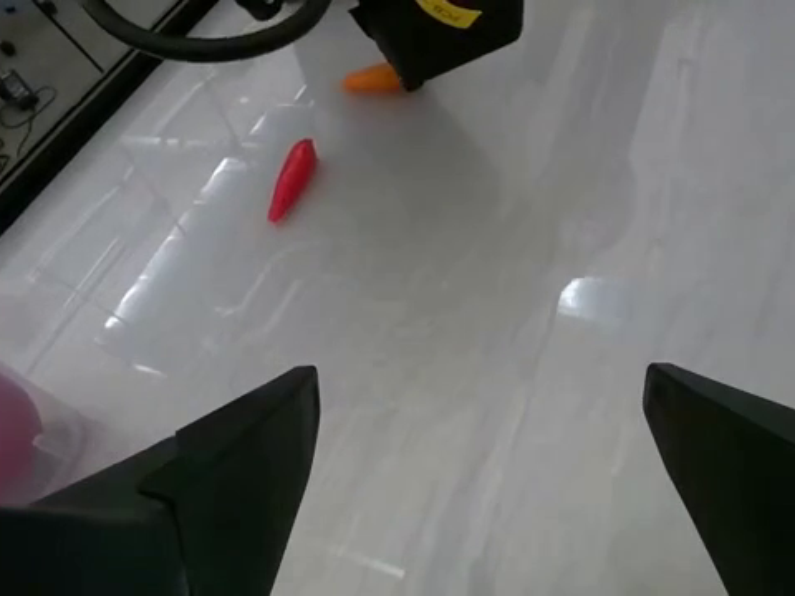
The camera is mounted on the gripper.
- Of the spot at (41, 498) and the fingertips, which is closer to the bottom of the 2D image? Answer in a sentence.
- The spot at (41, 498) is nearer the bottom of the 2D image than the fingertips.
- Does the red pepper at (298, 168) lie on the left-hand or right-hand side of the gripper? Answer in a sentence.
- For alignment with the red pepper at (298, 168), the direction of travel is left.
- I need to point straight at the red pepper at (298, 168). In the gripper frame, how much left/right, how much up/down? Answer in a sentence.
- To line the gripper up with the red pepper at (298, 168) in its own frame, it should move 0.089 metres to the left and 0.023 metres up.
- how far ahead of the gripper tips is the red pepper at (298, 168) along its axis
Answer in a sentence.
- The forward offset of the red pepper at (298, 168) from the gripper's fingertips along the gripper's axis is 0.230 metres.
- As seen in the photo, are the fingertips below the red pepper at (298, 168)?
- Yes.
